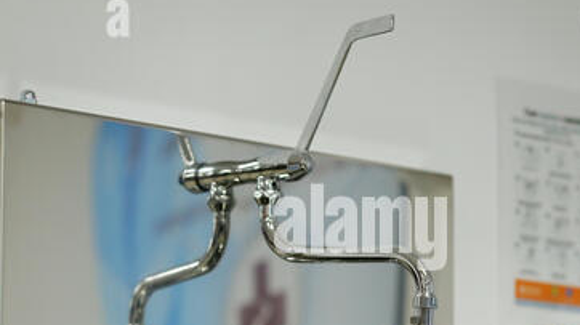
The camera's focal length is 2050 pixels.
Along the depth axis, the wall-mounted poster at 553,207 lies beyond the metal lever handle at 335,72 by 0.48 metres.
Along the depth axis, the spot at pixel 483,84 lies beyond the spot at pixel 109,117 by 0.30 metres.
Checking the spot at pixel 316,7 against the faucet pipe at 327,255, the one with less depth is the faucet pipe at 327,255.
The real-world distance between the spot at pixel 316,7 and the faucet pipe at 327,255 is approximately 0.42 metres.
